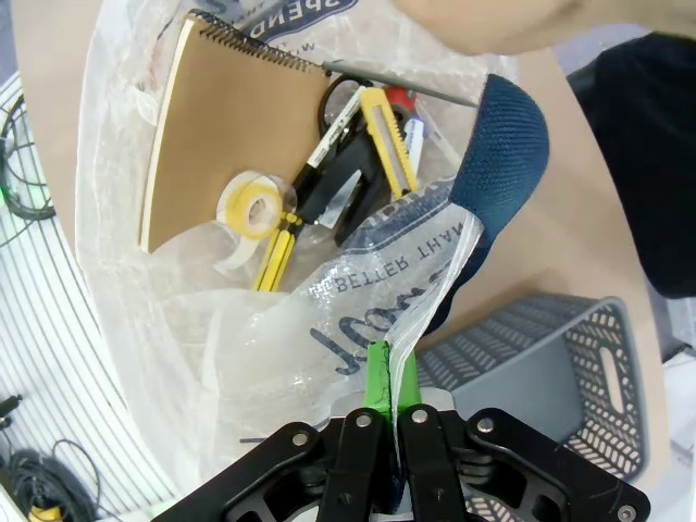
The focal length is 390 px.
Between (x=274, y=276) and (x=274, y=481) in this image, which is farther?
(x=274, y=276)

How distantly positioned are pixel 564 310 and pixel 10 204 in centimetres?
79.3

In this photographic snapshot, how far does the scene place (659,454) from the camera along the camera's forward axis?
428 mm

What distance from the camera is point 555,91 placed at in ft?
1.230

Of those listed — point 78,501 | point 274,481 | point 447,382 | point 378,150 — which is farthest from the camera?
point 78,501

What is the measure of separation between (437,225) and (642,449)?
329mm

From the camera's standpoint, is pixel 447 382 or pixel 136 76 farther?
pixel 136 76

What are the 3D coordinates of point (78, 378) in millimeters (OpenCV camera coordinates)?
(-448, 183, 529)

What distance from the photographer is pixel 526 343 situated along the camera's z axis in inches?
10.81

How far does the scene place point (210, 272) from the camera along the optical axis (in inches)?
14.82

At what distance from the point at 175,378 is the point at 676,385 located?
1.820 meters

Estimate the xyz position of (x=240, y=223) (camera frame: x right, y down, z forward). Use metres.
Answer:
(-0.088, -0.037, 0.312)

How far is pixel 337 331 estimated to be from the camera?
189 mm

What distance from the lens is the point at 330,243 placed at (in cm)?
37.9

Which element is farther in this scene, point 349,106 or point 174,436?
point 174,436

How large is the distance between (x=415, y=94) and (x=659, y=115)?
0.300 m

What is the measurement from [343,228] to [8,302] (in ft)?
2.062

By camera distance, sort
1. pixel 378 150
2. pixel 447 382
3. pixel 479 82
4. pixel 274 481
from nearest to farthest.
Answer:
pixel 274 481 < pixel 447 382 < pixel 378 150 < pixel 479 82

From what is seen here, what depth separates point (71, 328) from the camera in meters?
0.522

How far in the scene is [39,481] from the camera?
1.704 feet

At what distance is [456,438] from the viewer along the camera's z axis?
0.095 meters

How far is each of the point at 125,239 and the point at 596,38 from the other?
6.033 ft

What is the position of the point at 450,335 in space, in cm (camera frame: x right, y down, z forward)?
(10.4, 6.8, 39.1)
